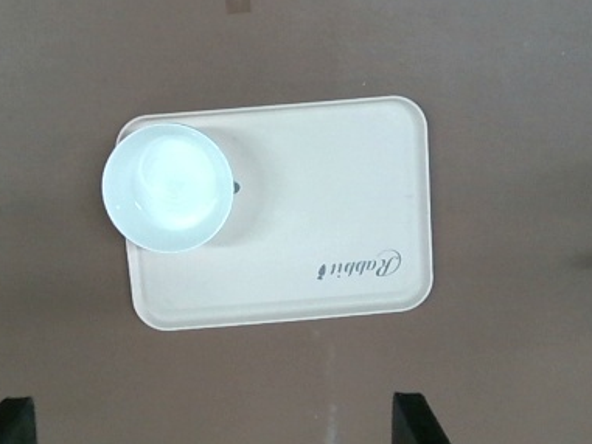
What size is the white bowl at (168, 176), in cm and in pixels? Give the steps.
Physical span ≈ 11.9 cm
Edge pixels: (103, 187), (233, 187)
Apparent span = 233 − 103 = 130 px
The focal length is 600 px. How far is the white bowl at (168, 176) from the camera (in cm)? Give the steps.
Depth = focal length × physical span ÷ apparent span = 600 × 11.9 ÷ 130 = 54.9 cm
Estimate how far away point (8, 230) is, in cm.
60.8
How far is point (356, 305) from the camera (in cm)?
62.3
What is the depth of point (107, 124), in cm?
59.6
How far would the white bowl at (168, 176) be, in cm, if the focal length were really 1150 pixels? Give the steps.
Depth = focal length × physical span ÷ apparent span = 1150 × 11.9 ÷ 130 = 105.3 cm
